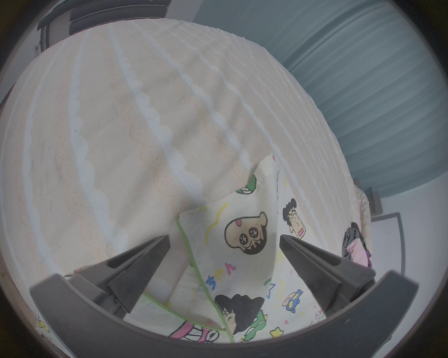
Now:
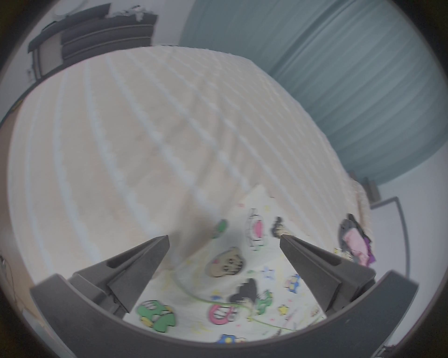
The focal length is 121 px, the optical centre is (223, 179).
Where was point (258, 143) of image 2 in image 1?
[267, 117]
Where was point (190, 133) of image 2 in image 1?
[178, 86]
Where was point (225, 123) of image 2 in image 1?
[227, 86]
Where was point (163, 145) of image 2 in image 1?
[137, 95]
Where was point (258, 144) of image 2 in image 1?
[266, 118]
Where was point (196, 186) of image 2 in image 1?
[170, 148]
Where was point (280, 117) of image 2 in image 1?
[292, 101]
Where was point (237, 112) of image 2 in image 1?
[243, 81]
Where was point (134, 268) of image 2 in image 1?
on the gripper
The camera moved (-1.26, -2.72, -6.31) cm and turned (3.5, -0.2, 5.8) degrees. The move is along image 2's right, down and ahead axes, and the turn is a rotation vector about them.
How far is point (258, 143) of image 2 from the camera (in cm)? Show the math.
Match in image 1: (267, 117)
Lens distortion: too large to triangulate
Depth by eye ~ 27.8 cm
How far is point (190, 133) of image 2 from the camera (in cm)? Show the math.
Match in image 1: (178, 86)
Lens distortion: too large to triangulate
Depth by eye ~ 20.1 cm
